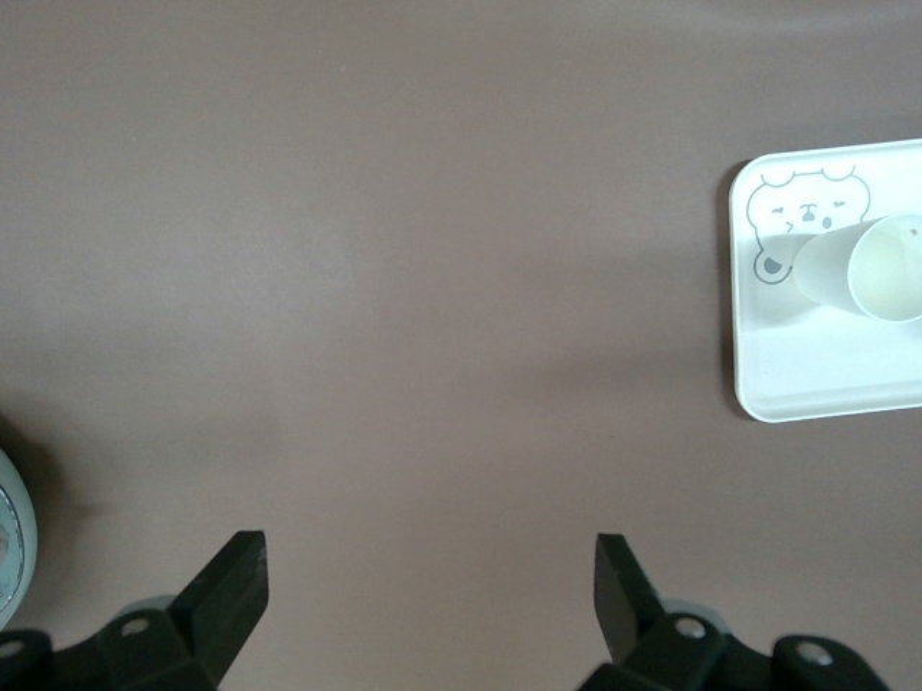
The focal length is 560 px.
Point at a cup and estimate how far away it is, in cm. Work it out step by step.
Position in the image: (869, 281)
Endpoints: (857, 225), (857, 313)
Span in the image = 313 - 225 = 88 px
Real span: about 6.3 cm
Depth = focal length * real span / span in the image = 560 * 6.3 / 88 = 40.1 cm
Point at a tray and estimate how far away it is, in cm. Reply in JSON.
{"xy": [808, 359], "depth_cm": 47.2}
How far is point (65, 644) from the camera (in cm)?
50.2
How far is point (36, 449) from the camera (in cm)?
47.5
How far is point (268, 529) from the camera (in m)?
0.488
